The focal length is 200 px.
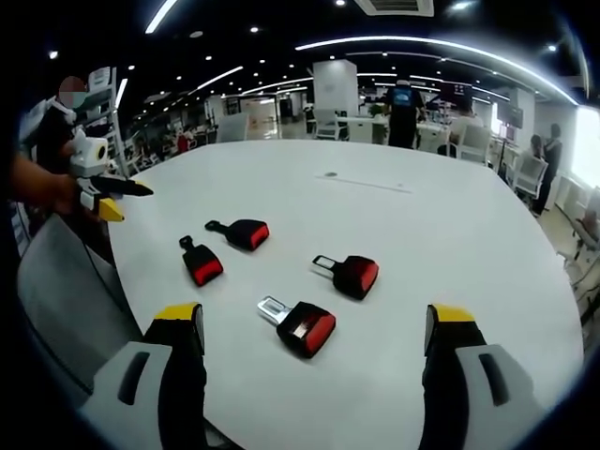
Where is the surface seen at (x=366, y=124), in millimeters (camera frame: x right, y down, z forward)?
(985, -1604, 2929)

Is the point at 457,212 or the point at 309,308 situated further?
the point at 457,212

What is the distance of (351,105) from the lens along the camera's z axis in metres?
4.566

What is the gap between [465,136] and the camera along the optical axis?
1.866 m

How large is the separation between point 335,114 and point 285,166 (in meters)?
2.929

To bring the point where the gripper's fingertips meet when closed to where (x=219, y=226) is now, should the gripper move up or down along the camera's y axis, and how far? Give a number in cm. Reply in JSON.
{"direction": "up", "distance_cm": 4.9}

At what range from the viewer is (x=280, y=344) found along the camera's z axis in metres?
0.187

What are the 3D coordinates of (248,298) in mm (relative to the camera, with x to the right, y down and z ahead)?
(-78, 106, 245)

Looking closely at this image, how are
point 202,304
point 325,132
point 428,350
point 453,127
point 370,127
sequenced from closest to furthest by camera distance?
point 428,350
point 202,304
point 453,127
point 370,127
point 325,132

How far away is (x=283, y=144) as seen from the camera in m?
1.236

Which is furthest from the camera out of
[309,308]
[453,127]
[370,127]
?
[370,127]

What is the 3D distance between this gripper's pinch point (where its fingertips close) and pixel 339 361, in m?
0.098

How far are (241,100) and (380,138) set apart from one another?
5376 mm

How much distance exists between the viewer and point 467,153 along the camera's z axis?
1933 mm

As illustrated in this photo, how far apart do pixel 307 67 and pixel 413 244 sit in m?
6.917

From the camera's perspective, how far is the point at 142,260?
31.7cm

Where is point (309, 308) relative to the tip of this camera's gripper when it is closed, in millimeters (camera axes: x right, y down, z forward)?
(-1, 33, 72)

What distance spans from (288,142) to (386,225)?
1.151m

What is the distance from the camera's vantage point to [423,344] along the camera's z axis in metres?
0.162

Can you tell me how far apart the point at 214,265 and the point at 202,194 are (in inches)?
16.70

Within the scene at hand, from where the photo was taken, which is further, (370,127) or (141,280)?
(370,127)

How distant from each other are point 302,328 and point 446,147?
296.0 centimetres

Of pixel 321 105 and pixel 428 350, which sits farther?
pixel 321 105

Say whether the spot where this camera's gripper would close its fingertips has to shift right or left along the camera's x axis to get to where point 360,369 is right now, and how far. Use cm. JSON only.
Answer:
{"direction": "right", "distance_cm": 5.0}

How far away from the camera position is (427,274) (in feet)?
0.824

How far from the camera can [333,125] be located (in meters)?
3.192

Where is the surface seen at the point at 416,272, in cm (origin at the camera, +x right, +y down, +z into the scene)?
(16.5, 7.8, 25.8)
